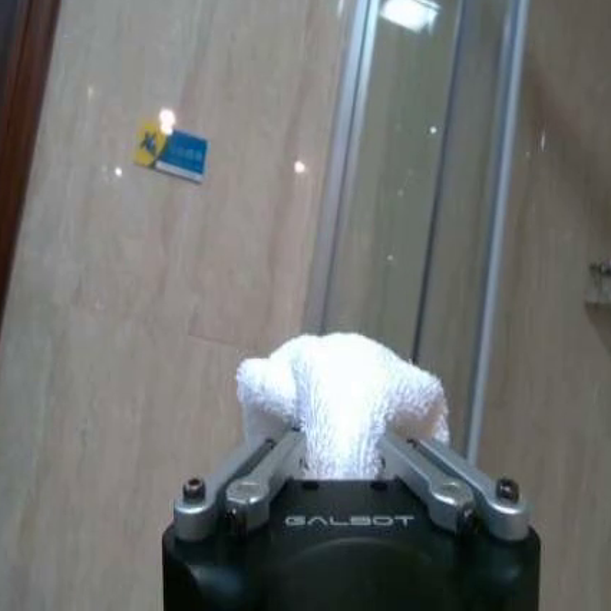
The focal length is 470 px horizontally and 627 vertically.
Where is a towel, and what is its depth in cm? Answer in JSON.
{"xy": [339, 387], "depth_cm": 18.2}
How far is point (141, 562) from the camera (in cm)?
80.9
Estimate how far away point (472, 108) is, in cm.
53.9
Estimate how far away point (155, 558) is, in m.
0.817
